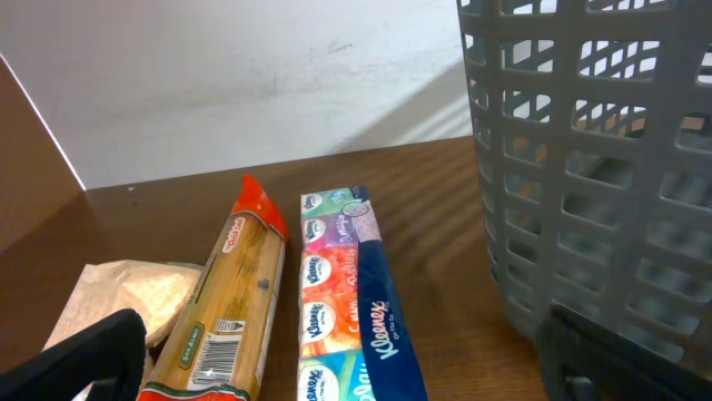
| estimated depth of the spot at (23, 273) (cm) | 46 |
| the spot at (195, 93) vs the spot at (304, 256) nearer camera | spot at (304, 256) |
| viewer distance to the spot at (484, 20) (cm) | 16 |
